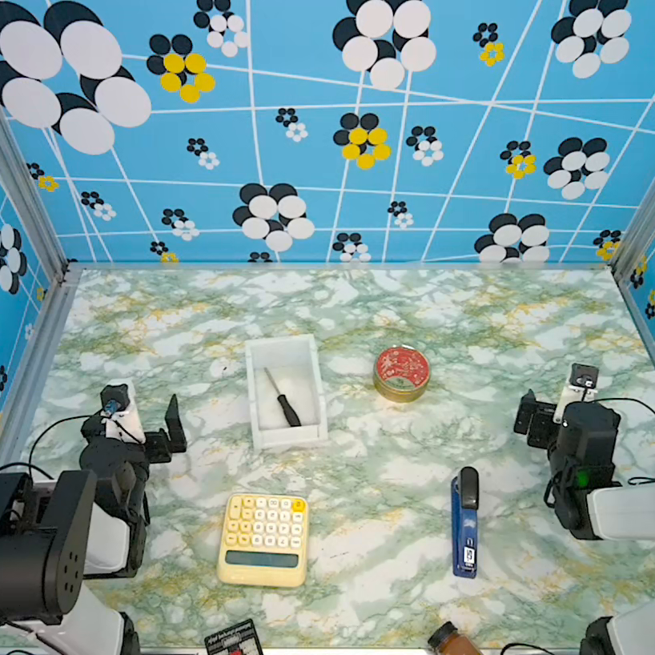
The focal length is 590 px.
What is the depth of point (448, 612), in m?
0.810
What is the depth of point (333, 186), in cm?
112.6
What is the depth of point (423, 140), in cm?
104.9
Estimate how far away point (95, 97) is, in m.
0.982
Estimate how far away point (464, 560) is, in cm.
82.0
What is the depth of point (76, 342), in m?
1.110
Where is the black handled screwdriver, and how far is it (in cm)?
(293, 419), 98.3 cm
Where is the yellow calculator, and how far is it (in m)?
(265, 536), 0.853 m
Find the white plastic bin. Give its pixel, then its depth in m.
(276, 366), 1.095 m
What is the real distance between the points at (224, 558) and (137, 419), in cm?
23.6
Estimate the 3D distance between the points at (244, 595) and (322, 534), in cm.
13.9
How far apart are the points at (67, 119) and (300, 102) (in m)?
0.399
